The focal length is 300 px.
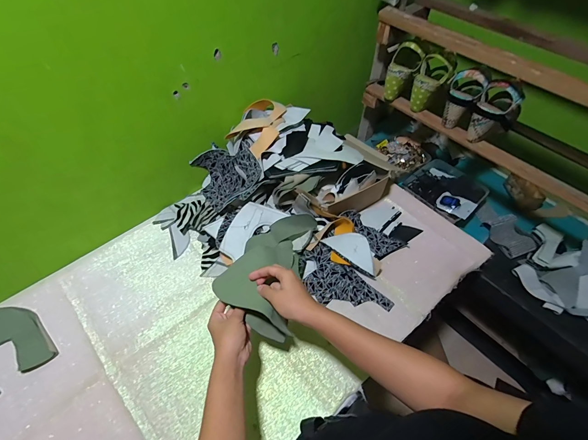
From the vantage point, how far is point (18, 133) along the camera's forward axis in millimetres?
478

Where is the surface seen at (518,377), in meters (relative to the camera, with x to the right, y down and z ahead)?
(0.915, 0.642, 1.176)

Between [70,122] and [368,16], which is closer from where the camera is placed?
[70,122]

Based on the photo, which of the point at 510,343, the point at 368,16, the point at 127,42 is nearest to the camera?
the point at 127,42

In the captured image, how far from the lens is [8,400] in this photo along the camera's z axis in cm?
52.1

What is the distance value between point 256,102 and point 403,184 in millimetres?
503

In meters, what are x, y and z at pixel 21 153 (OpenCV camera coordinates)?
(-0.446, -0.109, 0.502)

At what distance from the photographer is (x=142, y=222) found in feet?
2.41

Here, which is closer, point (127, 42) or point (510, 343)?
point (127, 42)

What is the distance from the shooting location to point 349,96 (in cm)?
106.3

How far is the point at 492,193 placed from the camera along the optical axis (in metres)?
1.00

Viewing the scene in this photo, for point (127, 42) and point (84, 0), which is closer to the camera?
point (84, 0)

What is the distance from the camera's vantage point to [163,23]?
1.710ft

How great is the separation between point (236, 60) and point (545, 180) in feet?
2.46

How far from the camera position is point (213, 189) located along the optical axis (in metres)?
0.78

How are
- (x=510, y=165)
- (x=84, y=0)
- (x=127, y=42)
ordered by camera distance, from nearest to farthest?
(x=84, y=0) < (x=127, y=42) < (x=510, y=165)

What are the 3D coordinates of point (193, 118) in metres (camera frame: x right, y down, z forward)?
(-0.222, -0.223, 0.670)

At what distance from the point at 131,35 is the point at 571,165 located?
1057mm

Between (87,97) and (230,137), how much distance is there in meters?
0.29

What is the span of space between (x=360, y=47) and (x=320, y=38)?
0.21m

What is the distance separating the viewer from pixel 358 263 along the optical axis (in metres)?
0.65

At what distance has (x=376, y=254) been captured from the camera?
686 millimetres

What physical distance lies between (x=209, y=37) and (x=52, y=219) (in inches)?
18.68
